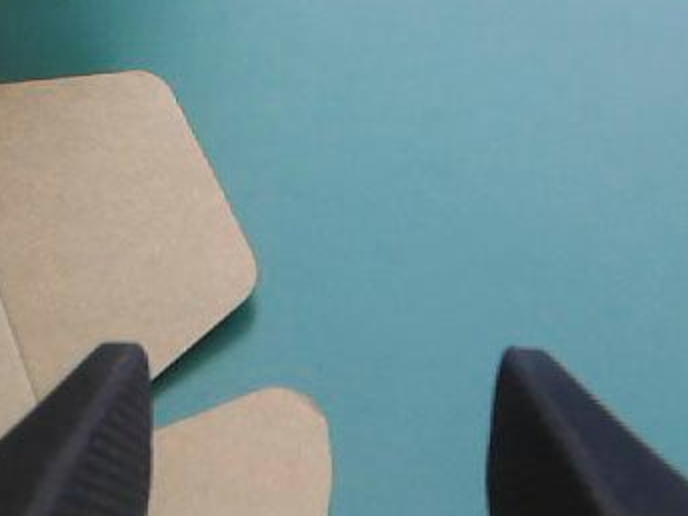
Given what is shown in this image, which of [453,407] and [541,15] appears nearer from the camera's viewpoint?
[453,407]

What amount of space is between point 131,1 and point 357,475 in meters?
0.293

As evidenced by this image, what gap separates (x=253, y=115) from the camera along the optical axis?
18.81 inches

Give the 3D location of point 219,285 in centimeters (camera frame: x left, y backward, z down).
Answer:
(5.1, -40.6, 1.1)

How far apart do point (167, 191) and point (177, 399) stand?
3.88 inches

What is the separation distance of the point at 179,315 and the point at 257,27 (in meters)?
0.191

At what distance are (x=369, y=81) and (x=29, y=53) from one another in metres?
0.174

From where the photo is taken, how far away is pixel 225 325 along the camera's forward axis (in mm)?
404

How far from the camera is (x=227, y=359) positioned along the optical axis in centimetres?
39.5

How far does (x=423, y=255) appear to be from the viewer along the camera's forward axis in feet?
1.425

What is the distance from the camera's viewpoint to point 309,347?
15.80 inches

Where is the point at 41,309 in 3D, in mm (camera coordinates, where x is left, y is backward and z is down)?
(120, -392, 20)

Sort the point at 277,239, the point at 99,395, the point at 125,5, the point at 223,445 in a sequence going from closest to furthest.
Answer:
the point at 99,395 → the point at 223,445 → the point at 277,239 → the point at 125,5

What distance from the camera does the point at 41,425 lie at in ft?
0.320

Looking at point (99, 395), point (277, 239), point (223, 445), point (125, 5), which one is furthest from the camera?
point (125, 5)

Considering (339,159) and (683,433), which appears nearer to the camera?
(683,433)

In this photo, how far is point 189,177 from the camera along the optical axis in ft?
1.443

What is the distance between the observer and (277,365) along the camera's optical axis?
1.296 ft

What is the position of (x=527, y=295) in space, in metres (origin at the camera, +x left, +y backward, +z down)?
(-0.077, -0.426, 0.015)

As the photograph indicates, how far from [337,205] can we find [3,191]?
0.482 ft

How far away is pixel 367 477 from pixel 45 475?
291 mm

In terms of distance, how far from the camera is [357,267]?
427 millimetres

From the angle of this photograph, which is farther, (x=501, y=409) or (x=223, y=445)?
(x=223, y=445)
